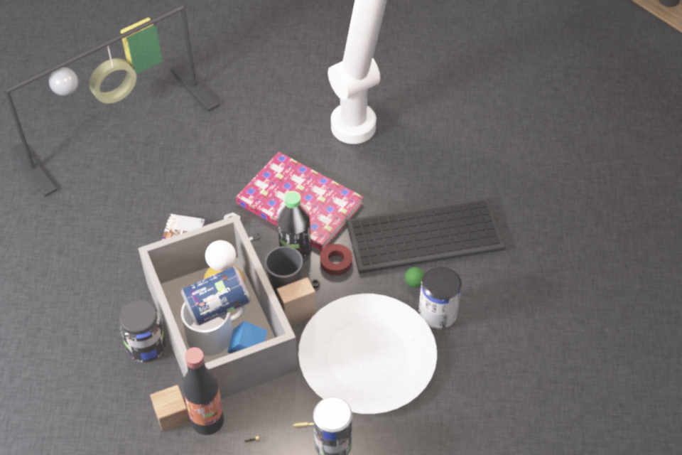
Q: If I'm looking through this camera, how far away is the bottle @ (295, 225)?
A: Approx. 2.12 m
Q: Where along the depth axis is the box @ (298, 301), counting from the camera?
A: Approx. 2.08 m
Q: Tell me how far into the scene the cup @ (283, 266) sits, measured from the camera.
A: Approx. 2.15 m
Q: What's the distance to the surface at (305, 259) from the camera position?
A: Approx. 2.22 m
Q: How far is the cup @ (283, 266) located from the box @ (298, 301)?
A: Approx. 0.10 m
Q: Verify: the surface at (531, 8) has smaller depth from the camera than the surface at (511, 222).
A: No
